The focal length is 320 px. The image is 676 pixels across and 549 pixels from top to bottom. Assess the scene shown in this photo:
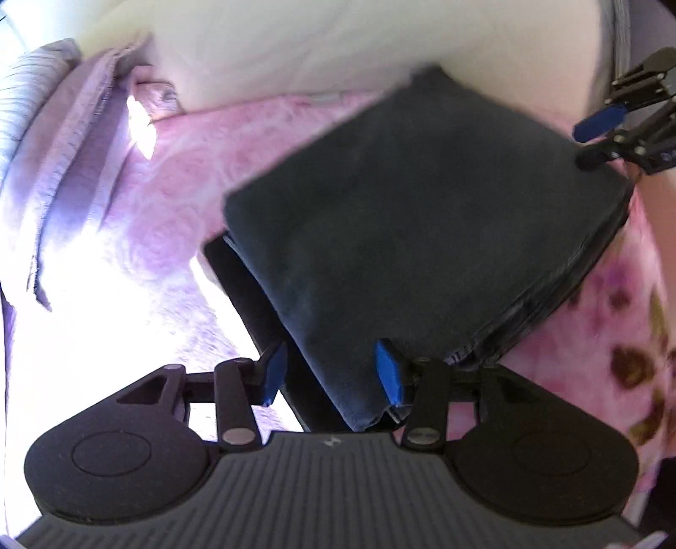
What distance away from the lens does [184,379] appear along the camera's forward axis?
8.8 centimetres

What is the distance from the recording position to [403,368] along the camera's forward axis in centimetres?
10.5

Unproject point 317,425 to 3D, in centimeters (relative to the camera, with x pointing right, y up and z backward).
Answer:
(-1.3, -9.8, -19.6)

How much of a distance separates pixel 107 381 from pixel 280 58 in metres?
0.467

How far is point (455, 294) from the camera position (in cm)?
17.4

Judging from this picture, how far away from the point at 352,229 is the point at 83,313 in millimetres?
386

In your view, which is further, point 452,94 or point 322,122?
point 322,122

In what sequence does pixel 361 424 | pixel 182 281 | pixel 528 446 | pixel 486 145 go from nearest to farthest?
pixel 528 446, pixel 361 424, pixel 486 145, pixel 182 281

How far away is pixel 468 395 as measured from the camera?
0.088 metres

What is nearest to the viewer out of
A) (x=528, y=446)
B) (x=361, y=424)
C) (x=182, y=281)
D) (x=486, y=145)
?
(x=528, y=446)

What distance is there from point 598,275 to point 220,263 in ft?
1.116

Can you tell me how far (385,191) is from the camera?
223 millimetres

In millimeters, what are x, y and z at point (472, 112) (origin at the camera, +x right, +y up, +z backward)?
(126, 157, -244)

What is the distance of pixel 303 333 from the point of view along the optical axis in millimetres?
199

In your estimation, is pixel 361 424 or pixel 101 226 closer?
pixel 361 424

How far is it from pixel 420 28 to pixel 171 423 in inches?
16.36

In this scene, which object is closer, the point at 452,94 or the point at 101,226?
the point at 452,94

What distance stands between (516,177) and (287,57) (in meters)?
0.337

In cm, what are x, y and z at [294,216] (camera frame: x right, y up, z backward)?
(-3.2, 4.7, -22.8)

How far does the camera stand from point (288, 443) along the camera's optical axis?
0.200 ft

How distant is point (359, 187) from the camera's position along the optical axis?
0.227 meters

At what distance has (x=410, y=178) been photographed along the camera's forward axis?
0.223m

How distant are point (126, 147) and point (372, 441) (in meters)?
0.560
